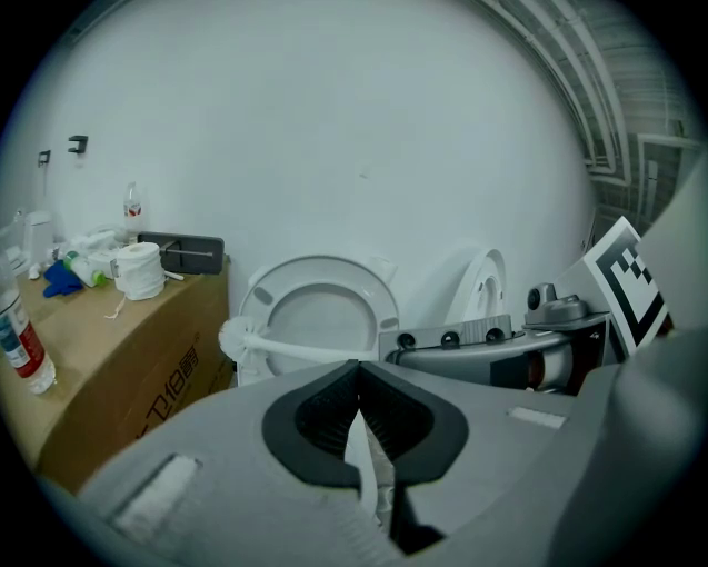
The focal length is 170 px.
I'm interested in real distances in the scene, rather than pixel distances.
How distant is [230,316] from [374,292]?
24.91 inches

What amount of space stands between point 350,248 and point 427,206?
33.4 cm

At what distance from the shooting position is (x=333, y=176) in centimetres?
48.2

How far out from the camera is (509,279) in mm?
810

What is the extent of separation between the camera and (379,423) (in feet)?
0.278

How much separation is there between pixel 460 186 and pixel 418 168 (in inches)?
8.13

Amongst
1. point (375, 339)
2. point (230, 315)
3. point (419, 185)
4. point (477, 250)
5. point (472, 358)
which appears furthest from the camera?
point (477, 250)

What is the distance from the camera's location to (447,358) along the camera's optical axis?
0.084m

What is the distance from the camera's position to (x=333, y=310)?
1.113ft

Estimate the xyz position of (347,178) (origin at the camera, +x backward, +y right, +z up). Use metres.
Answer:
(-0.491, -0.022, 0.341)

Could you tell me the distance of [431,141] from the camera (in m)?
0.472

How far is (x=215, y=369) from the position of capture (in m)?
0.509

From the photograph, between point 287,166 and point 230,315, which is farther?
point 230,315

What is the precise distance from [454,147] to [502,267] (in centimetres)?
59.0

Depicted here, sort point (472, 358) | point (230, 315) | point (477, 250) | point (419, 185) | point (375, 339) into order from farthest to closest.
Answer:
point (477, 250) > point (230, 315) > point (419, 185) > point (375, 339) > point (472, 358)

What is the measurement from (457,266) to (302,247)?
2.183ft

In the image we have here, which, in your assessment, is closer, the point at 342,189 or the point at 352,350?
the point at 352,350

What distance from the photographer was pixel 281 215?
1.647ft

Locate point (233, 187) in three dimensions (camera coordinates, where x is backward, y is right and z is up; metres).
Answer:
(-0.434, -0.392, 0.312)

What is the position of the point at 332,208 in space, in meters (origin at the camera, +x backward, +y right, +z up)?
(-0.523, -0.070, 0.247)

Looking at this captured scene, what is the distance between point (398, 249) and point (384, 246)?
0.061 metres

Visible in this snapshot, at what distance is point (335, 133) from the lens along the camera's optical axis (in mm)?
427
